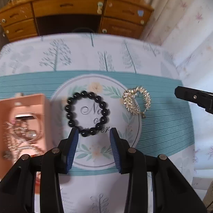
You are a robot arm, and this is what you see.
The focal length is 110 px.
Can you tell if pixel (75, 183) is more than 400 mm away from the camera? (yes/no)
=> No
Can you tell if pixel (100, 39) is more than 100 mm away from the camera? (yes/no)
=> Yes
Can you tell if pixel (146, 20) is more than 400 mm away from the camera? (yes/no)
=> Yes
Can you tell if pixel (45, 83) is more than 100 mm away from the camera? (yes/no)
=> Yes
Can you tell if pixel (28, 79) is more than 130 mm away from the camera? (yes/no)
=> Yes
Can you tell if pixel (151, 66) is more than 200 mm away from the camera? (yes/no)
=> Yes
